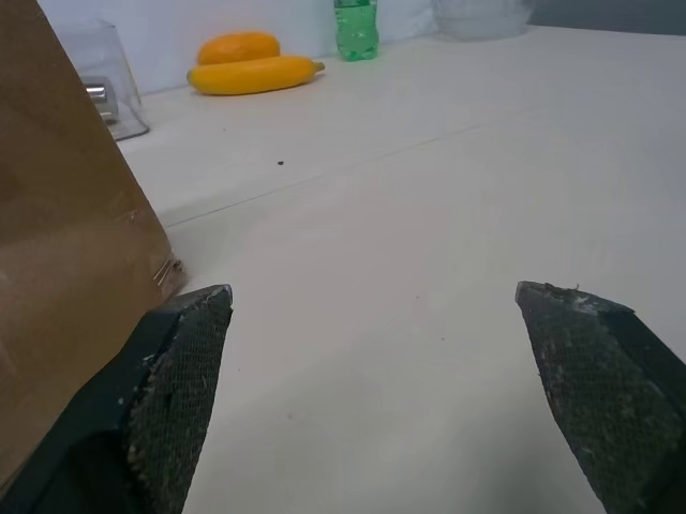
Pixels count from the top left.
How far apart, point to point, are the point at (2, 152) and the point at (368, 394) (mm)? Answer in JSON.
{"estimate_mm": 144}

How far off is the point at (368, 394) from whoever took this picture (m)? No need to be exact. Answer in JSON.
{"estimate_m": 0.14}

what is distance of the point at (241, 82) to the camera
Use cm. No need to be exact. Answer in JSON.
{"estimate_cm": 50}

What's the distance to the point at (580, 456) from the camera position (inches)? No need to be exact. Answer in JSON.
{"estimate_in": 3}

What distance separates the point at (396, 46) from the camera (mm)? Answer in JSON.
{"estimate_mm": 657}

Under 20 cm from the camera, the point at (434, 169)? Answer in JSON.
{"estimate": false}

